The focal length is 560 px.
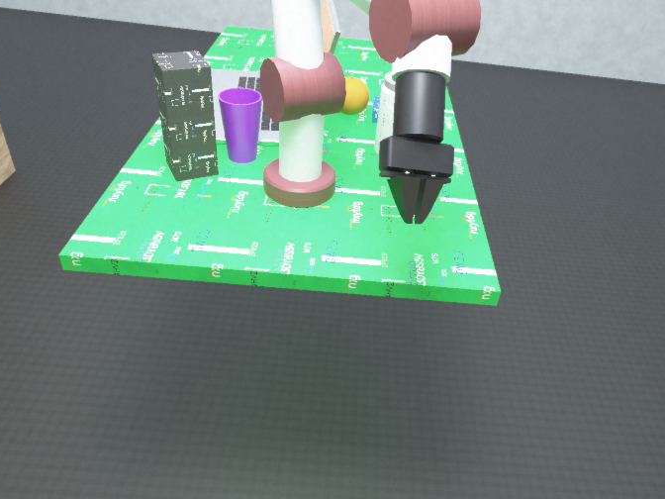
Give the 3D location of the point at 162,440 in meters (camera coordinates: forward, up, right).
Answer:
(1.351, -0.452, -0.401)

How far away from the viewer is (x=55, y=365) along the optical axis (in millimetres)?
1509

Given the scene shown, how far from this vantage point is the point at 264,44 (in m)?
1.499

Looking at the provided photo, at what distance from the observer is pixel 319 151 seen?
0.871m

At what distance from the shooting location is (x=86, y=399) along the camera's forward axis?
4.694ft

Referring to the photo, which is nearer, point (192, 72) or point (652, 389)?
point (192, 72)

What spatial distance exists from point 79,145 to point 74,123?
0.218 meters

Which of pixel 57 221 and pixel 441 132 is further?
pixel 57 221

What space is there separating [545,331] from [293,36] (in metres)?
1.306

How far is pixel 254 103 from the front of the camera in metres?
0.923

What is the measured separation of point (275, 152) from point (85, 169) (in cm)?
154.1

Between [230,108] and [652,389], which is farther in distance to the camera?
[652,389]

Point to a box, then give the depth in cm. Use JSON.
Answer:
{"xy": [186, 114], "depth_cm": 86.8}

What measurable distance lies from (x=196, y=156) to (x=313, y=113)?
0.725ft

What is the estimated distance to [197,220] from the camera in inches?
33.39

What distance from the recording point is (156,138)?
1.043 m

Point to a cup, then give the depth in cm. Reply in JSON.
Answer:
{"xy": [240, 123], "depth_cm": 93.5}

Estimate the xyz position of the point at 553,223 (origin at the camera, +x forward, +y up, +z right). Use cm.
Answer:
(219.5, 10.6, 88.9)

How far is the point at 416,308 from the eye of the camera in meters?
1.757
